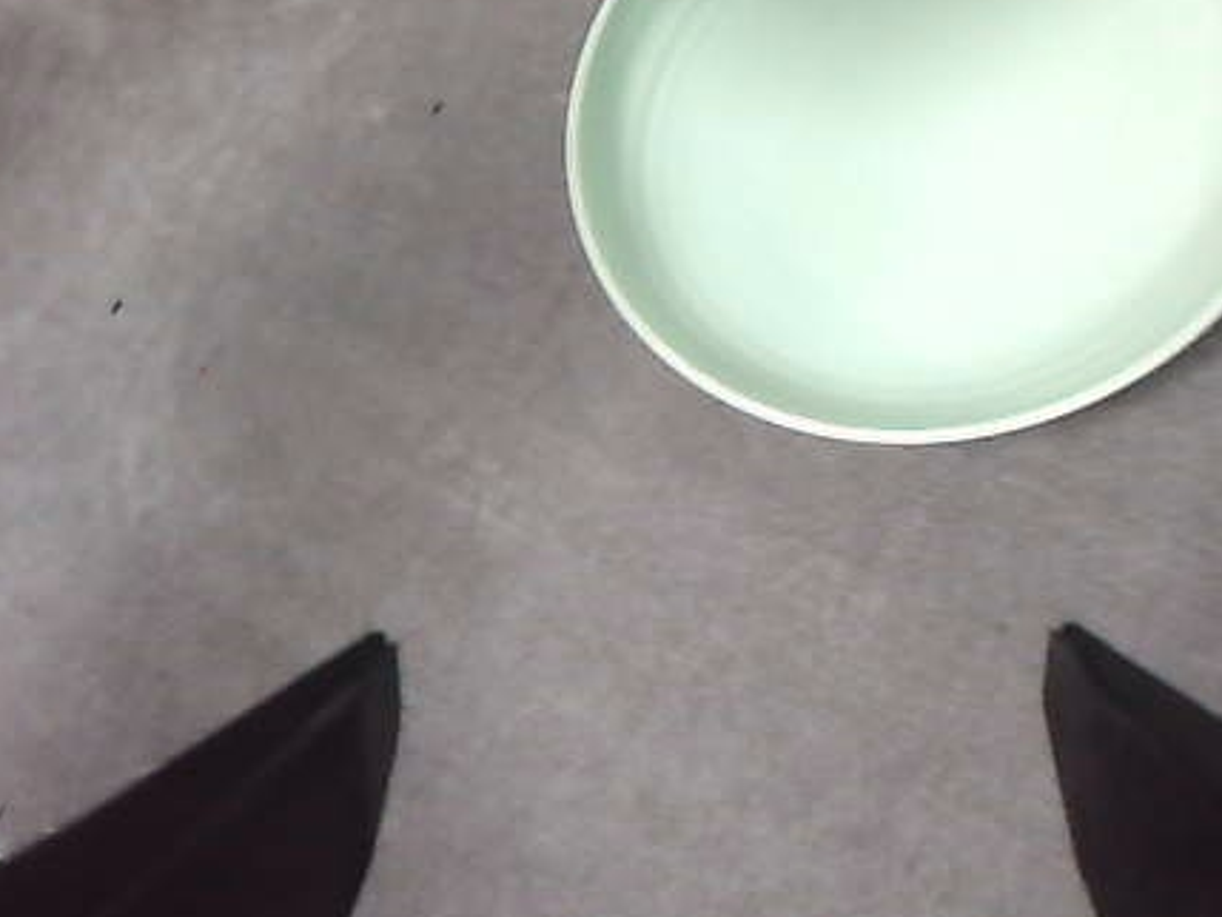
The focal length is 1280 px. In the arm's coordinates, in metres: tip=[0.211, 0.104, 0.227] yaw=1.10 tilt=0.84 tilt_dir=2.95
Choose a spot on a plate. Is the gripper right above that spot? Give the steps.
Plate: pixel (955, 112)
Spot straight below the gripper: (973, 837)
Gap right in the picture ≈ 0.011 m
Gap up in the picture ≈ 0.193 m
Picture right, in the arm's axes = (cos(yaw), sin(yaw)) = (cos(1.10), sin(1.10)) = (0.454, 0.891)
Picture up, in the arm's axes = (-sin(yaw), cos(yaw)) = (-0.891, 0.454)
Move = gap right × picture right + gap up × picture up = 0.011 × (0.454, 0.891) + 0.193 × (-0.891, 0.454) = (-0.167, 0.097) m
Goal = tip + move = (0.211, 0.104) + (-0.167, 0.097) = (0.044, 0.201) m
Length of the move = √((-0.167)² + 0.097²) = 0.193 m
Lined up (within 0.02 m)? 0.193 ≥ 0.02, so no
